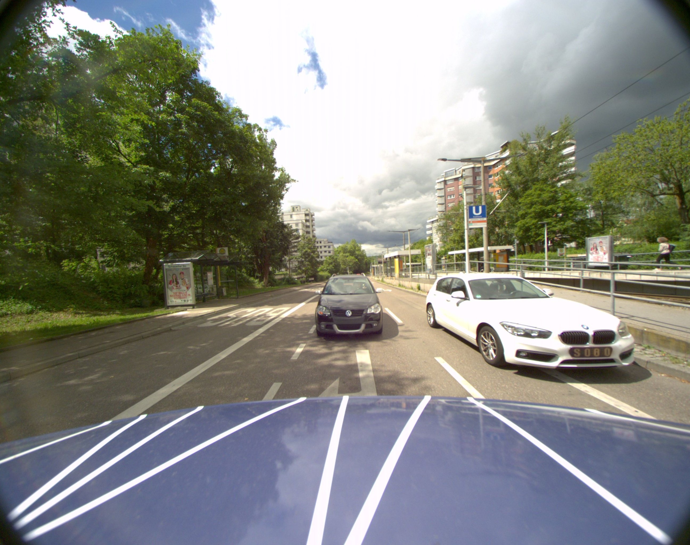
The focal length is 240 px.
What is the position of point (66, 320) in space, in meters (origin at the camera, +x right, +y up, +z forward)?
(-11.59, -1.85, 10.03)

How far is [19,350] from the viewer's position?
5.61m

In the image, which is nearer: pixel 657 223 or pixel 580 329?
pixel 580 329

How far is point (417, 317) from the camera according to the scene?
27.9 feet

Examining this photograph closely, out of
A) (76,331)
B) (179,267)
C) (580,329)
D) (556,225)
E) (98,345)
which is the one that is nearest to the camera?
(580,329)

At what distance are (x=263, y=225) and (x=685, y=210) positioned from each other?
1642 inches

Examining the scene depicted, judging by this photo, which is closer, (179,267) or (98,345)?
(98,345)

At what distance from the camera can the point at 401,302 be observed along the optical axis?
42.3ft

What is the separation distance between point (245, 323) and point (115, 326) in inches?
158

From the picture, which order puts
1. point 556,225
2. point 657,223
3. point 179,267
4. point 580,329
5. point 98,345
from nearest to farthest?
point 580,329, point 98,345, point 179,267, point 657,223, point 556,225

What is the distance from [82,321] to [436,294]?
1390cm

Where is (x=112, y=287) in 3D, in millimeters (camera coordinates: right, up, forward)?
(-12559, -678, 12993)

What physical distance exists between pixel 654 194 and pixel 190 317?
156 feet

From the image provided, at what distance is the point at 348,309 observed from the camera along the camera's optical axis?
556cm

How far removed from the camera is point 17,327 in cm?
858

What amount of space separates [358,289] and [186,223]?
17.5 metres

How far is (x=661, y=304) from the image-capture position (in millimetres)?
8928

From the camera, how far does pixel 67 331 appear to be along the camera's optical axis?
25.5 ft

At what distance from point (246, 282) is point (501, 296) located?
28.3 metres

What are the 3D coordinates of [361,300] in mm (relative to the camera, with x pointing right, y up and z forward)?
(395, -642, 6205)

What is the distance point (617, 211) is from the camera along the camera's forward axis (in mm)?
41696

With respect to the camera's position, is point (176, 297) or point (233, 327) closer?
point (233, 327)

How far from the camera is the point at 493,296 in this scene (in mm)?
5491
